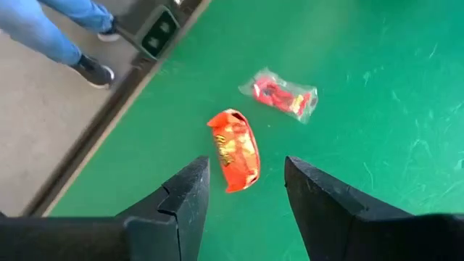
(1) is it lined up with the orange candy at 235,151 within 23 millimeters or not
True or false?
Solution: false
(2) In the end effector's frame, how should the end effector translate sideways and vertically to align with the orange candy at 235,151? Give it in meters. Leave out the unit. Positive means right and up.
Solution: [-0.005, -0.043]
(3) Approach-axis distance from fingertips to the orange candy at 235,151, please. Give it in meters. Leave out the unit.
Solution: 0.109
